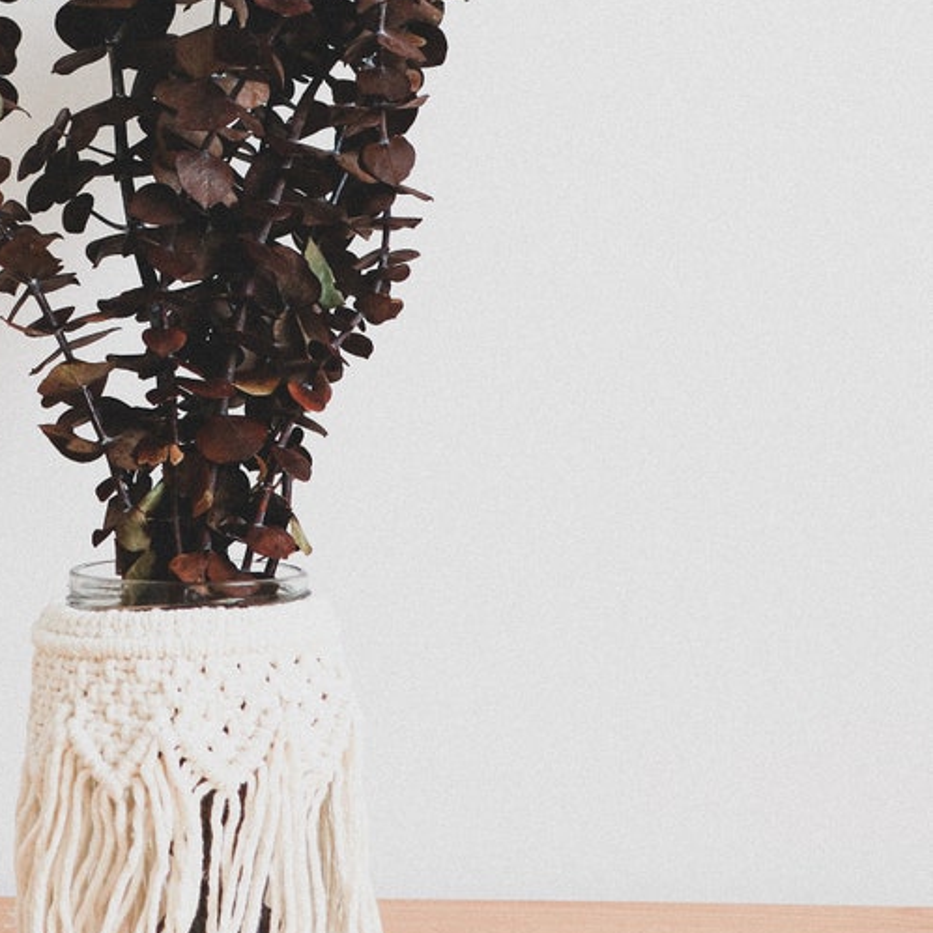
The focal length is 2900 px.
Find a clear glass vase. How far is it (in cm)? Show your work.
Position in the image: (180, 593)
Edge pixels: (68, 591), (309, 589)
Span in the image = √((309 − 68)² + (591 − 589)²) = 241 px
True span ≈ 7.9 cm
Depth = focal length × true span / span in the image = 2900 × 7.9 / 241 = 95.1 cm
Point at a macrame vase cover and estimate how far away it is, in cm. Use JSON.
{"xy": [193, 840], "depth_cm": 90.4}
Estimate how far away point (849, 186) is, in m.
1.116
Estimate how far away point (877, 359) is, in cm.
111.4
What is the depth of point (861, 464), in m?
1.113
